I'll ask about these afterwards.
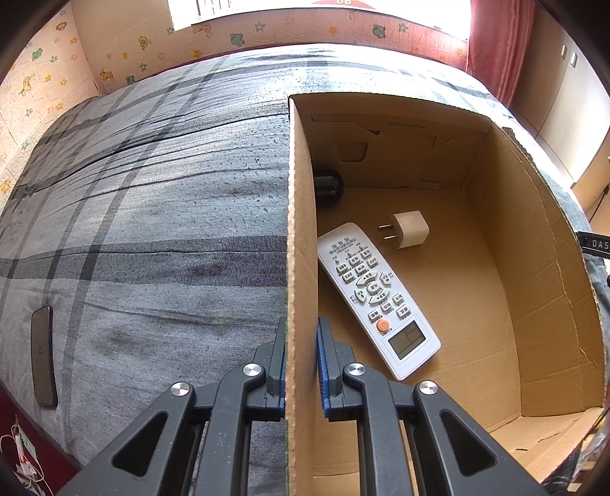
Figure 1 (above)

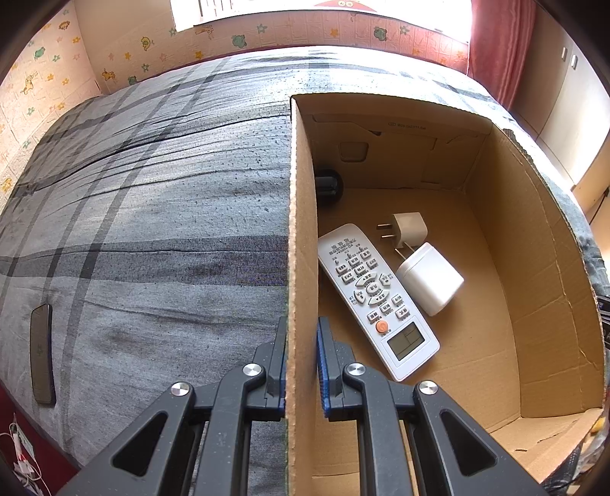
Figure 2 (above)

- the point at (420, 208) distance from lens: 9 in.
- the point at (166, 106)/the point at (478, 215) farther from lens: The point at (166, 106).
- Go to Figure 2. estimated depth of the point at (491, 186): 7 in.
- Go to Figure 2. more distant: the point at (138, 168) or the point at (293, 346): The point at (138, 168).
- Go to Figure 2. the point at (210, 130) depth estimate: 14 in.
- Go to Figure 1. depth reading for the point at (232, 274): 8 in.
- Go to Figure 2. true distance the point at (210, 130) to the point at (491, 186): 17 in.
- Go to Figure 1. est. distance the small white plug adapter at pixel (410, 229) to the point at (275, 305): 5 in.
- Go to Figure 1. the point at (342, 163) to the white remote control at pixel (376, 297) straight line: 6 in.
